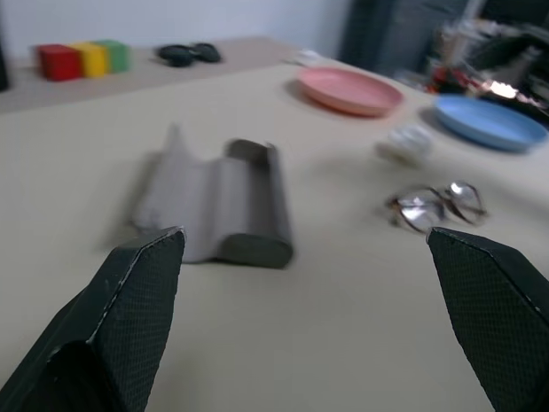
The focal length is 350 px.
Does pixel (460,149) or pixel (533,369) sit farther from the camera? The farther one is pixel (460,149).
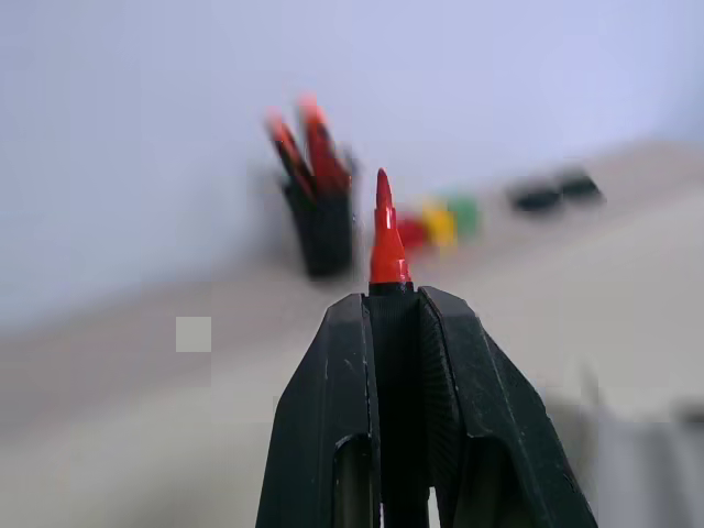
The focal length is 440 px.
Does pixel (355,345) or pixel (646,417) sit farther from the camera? The farther one is pixel (646,417).
